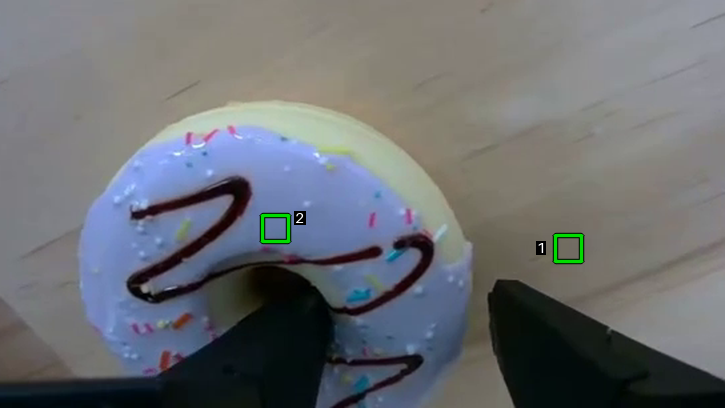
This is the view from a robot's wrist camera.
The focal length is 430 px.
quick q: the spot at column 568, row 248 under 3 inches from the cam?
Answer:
Nope.
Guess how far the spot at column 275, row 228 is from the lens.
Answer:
It's roughly 3.0 inches from the lens.
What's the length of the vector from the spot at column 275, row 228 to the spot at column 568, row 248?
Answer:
The distance is about 3.0 inches.
